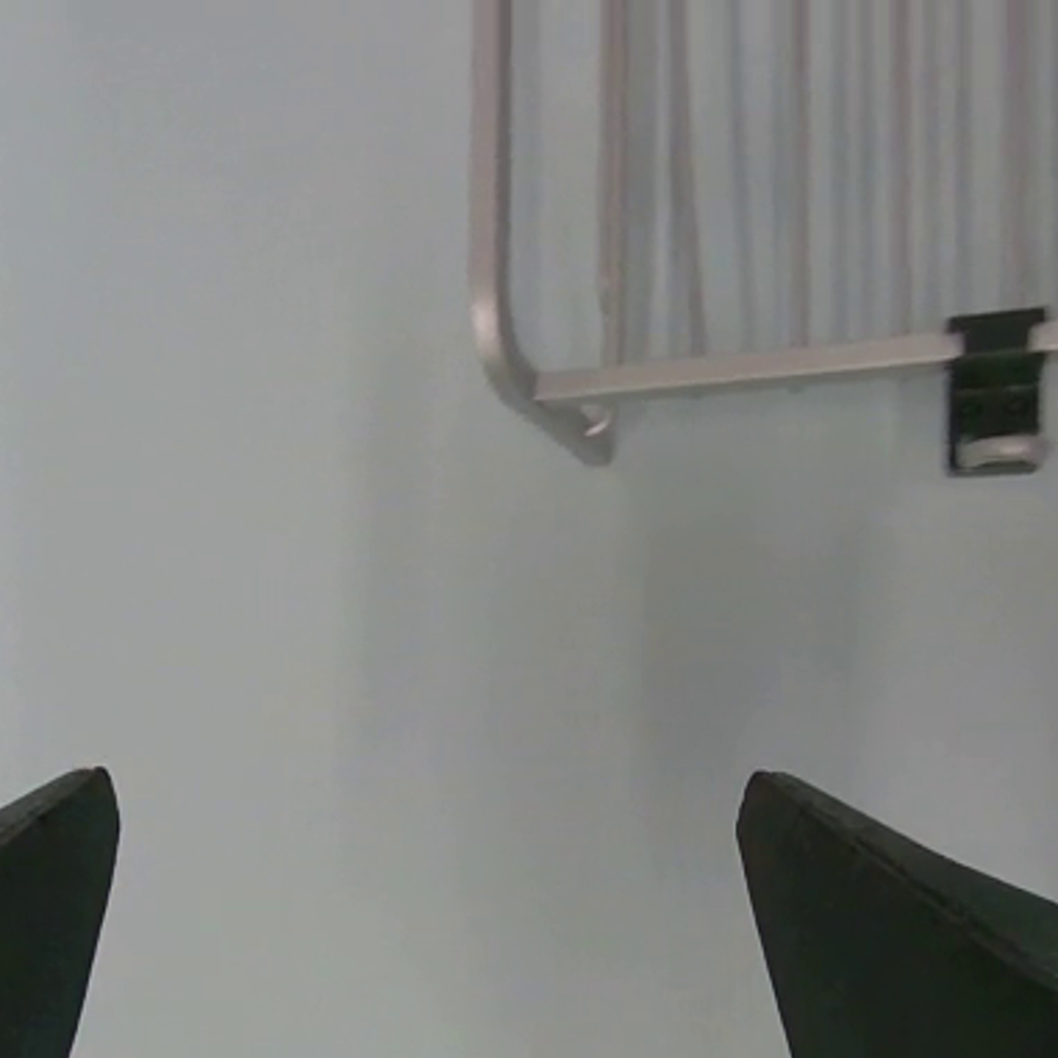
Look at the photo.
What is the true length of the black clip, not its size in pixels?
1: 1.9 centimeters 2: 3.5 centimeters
2
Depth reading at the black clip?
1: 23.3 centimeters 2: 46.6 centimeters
1
